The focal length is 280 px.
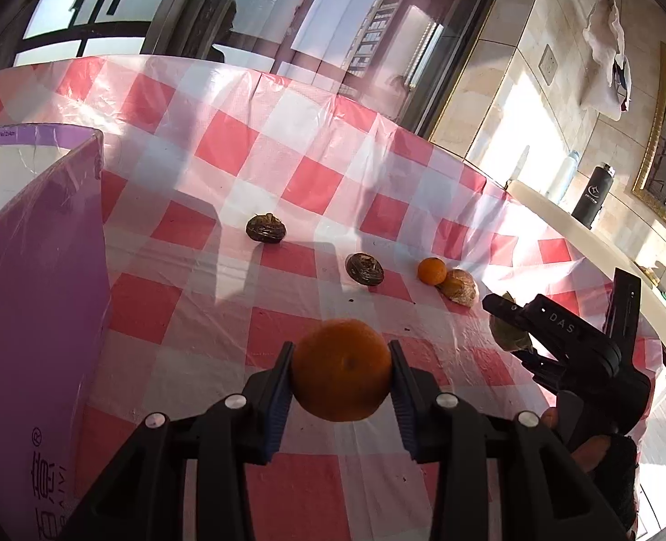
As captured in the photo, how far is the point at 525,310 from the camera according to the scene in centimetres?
18.0

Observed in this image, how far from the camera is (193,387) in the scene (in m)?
0.131

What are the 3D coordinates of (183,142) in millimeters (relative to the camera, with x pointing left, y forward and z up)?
(157, 241, 136)

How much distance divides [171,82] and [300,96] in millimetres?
143

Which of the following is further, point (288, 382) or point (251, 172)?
point (251, 172)

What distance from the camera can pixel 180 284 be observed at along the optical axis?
0.621 feet

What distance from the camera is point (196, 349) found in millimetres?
152

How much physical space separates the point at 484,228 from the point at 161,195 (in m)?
0.438

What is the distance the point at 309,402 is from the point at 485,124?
57.0 centimetres

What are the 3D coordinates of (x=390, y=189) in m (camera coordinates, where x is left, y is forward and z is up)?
(-0.073, 0.338, 0.103)

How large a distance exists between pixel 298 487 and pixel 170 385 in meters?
0.087

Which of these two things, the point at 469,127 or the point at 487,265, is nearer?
the point at 487,265

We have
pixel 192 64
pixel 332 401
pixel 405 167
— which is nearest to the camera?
pixel 332 401

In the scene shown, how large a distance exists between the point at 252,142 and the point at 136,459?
0.949ft

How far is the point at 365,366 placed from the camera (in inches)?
3.77

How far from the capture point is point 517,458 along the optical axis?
0.162 ft

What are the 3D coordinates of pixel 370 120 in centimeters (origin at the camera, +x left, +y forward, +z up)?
(-4.1, 28.6, 17.3)

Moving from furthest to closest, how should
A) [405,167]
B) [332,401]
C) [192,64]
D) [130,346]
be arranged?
[405,167]
[192,64]
[130,346]
[332,401]

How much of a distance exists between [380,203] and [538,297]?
22.6 centimetres

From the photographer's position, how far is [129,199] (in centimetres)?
22.2

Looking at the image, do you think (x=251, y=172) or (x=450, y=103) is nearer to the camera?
(x=251, y=172)

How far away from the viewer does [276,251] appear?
0.281 meters

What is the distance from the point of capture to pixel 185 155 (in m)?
0.247
